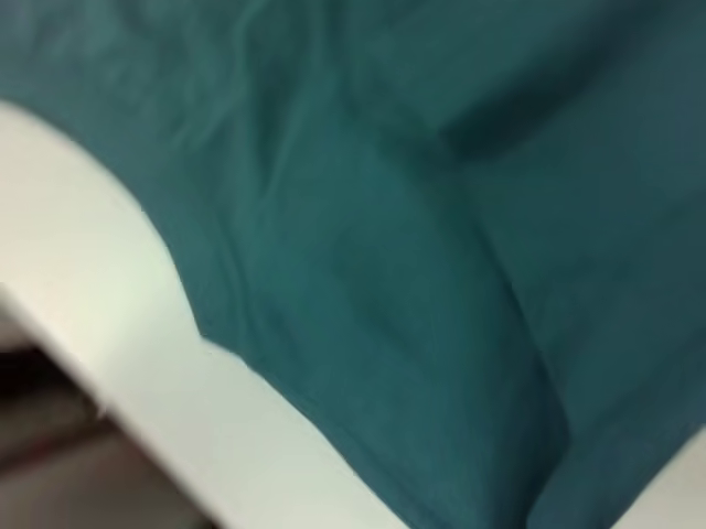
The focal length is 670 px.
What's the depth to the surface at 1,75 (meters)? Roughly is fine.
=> 0.28 meters from the camera.
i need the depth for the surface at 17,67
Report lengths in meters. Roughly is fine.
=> Approximately 0.27 meters.
